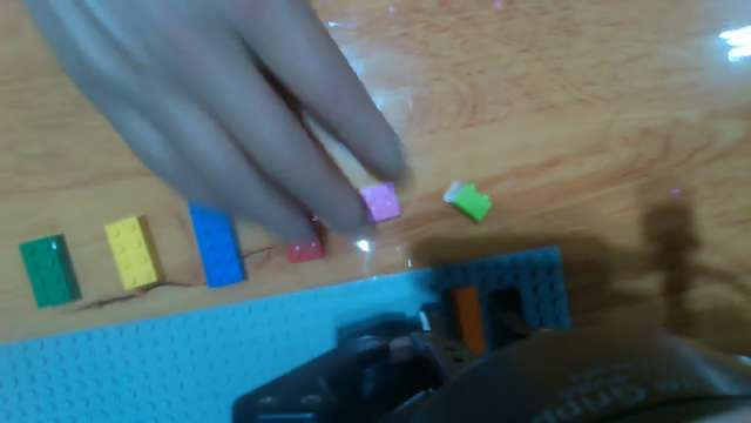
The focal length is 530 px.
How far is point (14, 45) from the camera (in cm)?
25.4
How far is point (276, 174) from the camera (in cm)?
18.9
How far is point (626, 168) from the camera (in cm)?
26.0
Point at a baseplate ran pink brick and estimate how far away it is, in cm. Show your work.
Pixel: (379, 195)
Endpoints: (376, 186), (384, 219)
Apparent span = sqrt((384 - 376)^2 + (219 - 186)^2) = 34 px
True span: about 1.6 cm
Depth = focal length * true span / apparent span = 530 * 1.6 / 34 = 24.9 cm
